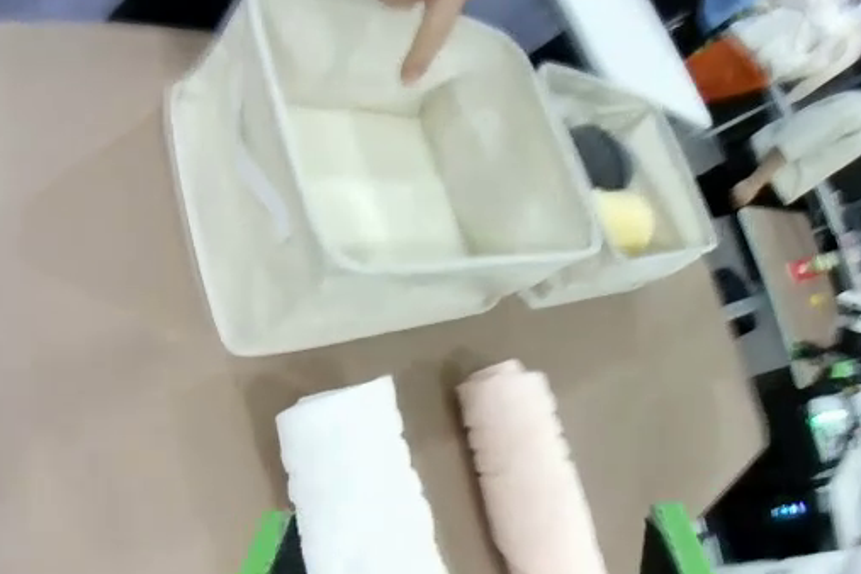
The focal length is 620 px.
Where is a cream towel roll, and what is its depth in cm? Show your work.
Position in the image: (535, 501)
Edges: (486, 508), (578, 479)
Span in the image = √((578 - 486)² + (508 - 479)²) = 96 px
Real span ≈ 7.6 cm
Depth = focal length × real span / span in the image = 620 × 7.6 / 96 = 49.1 cm
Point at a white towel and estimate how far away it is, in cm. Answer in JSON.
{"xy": [376, 571], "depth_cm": 33.5}
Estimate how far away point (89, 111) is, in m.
0.346
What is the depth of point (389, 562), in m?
0.339
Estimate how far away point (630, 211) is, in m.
0.692
